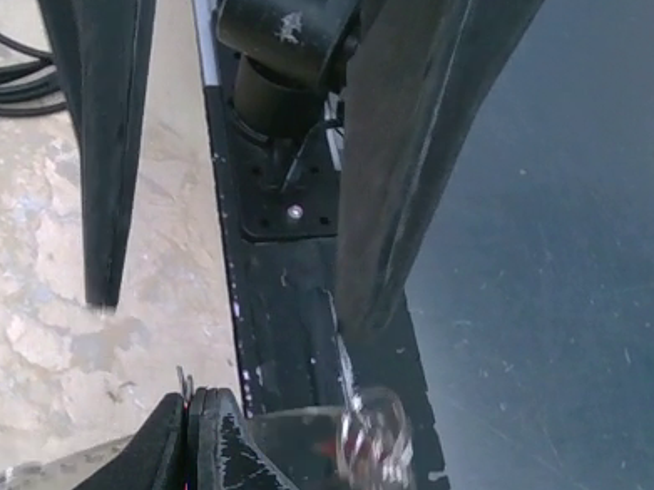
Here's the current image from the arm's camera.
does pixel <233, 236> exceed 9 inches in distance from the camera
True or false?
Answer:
true
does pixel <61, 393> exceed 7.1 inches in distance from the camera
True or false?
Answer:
true
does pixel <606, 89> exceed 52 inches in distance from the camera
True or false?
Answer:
false
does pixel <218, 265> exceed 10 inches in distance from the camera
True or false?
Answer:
true
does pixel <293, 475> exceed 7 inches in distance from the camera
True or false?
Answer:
true
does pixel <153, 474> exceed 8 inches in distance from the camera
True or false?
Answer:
false
